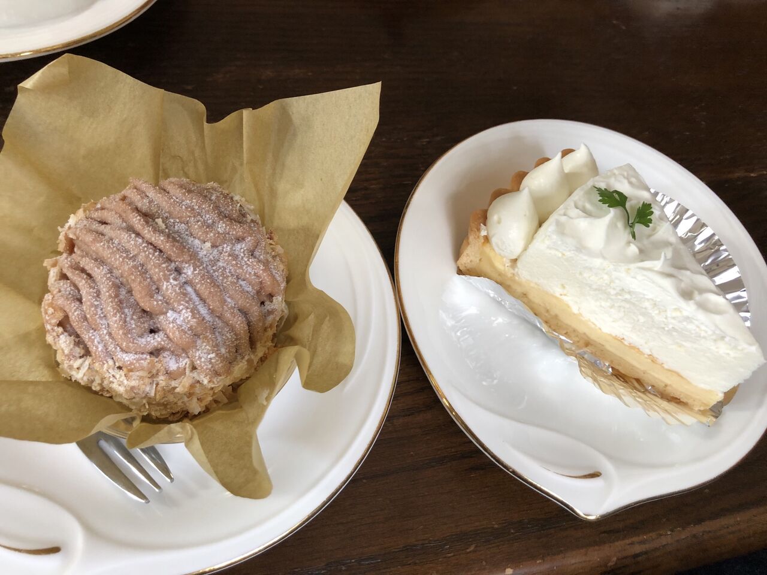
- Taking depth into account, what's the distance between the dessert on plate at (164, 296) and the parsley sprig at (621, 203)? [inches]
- Roughly 5.4 inches.
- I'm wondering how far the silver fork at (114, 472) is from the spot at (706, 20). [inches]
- Roughly 12.4 inches.
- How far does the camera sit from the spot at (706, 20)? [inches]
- Roughly 12.9 inches.
